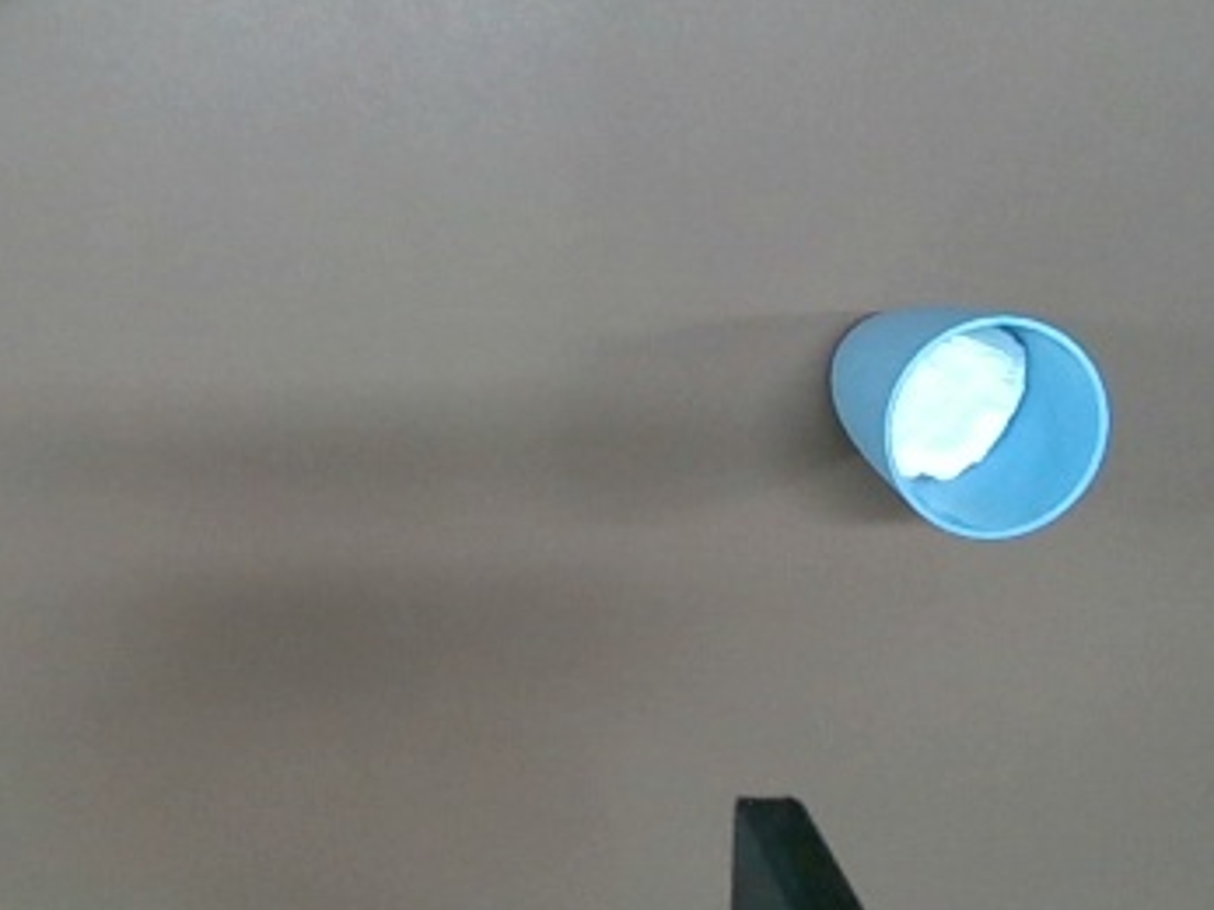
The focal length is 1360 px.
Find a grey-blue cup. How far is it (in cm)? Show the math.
Pixel: (1030, 477)
Opposite edges: (841, 423), (1107, 423)
Size in pixels = 1107 - 841 = 266 px
True size ~ 9.1 cm
Distance from the camera = focal length * true size / size in pixels = 1360 * 9.1 / 266 = 46.5 cm
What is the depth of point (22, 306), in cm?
55.3
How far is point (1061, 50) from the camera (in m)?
0.55
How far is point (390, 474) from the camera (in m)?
0.57
